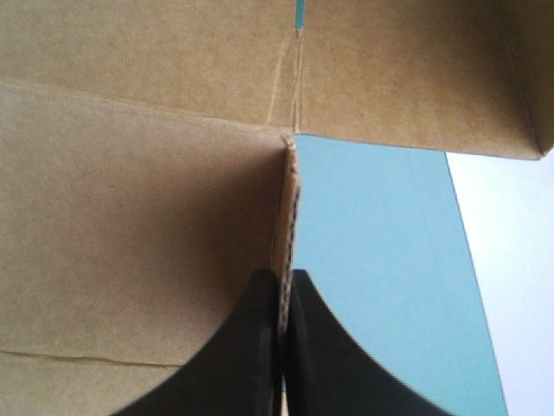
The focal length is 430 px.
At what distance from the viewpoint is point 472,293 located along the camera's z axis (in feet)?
1.571

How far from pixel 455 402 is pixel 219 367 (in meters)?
0.479

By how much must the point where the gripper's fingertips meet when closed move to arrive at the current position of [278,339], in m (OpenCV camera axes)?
(-0.001, 0.002, -0.025)

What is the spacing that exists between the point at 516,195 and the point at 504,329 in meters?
0.152

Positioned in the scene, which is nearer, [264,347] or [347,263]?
[264,347]

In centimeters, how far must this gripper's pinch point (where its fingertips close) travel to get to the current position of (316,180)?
26.3

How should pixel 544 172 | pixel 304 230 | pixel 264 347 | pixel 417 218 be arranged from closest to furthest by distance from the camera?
pixel 264 347 < pixel 304 230 < pixel 417 218 < pixel 544 172

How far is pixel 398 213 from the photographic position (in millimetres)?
429

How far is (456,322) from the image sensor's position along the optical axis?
1.527 feet

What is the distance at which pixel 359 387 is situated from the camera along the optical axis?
67mm

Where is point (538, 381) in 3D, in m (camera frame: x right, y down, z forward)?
(0.303, 0.223, 0.496)

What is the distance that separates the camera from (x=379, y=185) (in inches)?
16.46

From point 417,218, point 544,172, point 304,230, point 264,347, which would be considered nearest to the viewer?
point 264,347

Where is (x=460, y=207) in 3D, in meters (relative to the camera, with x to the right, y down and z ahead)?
(0.197, 0.021, 0.459)

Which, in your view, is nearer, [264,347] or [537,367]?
[264,347]

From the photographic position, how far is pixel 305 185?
0.374 m

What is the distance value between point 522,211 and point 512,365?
0.580ft

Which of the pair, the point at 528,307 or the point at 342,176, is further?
the point at 528,307

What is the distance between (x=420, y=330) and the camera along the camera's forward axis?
1.434 ft

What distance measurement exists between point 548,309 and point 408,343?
18.9 centimetres

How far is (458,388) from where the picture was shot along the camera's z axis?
462 millimetres

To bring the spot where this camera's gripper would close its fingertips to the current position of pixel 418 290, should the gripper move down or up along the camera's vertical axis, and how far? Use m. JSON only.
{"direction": "down", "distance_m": 0.072}

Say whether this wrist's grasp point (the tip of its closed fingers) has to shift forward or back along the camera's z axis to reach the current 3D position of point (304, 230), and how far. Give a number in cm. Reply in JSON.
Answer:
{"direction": "forward", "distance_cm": 24.9}

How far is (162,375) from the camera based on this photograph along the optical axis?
0.167 meters

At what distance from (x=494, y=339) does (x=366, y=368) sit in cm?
49.7

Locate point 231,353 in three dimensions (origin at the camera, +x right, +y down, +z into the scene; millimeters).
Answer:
(-8, 30, 78)

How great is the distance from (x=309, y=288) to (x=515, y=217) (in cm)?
44.6
